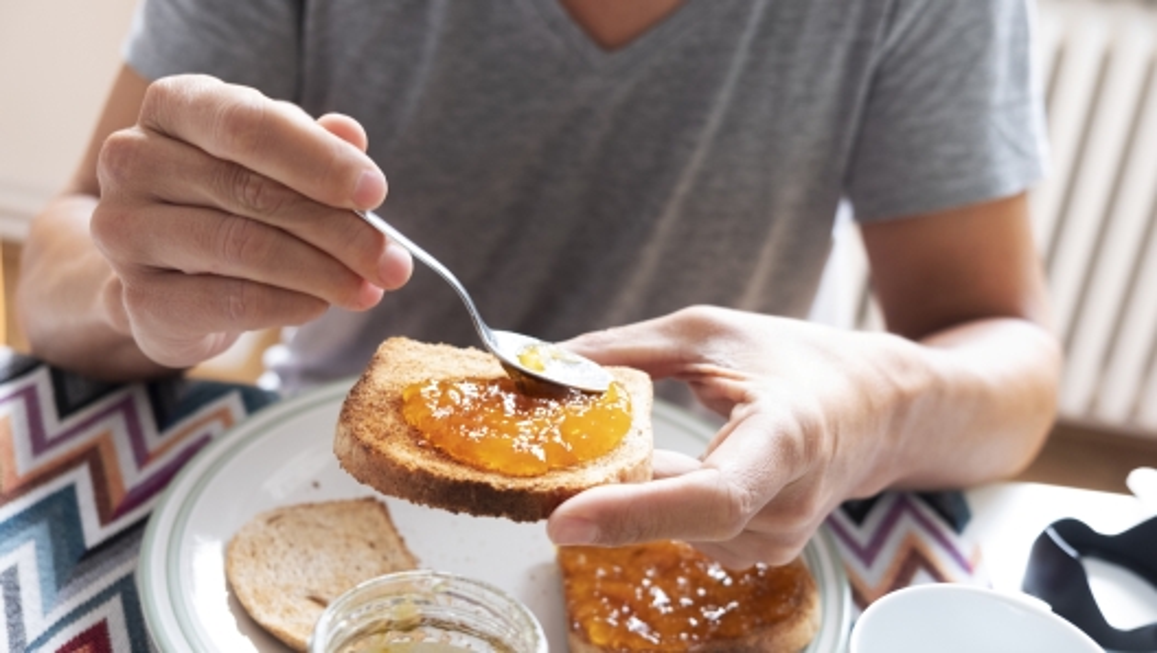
(1) Tell me whether the jam-covered toast located at 452,478 is closer to the camera than pixel 680,253. Reply YES or NO.
Solution: YES.
(2) I want to know how far the metal spoon is from the camera. Reply in plain English.
Solution: 534 mm, roughly.
(3) For this image, is pixel 90,434 less than 1400 mm away from the camera? Reply YES or NO.
Solution: YES.
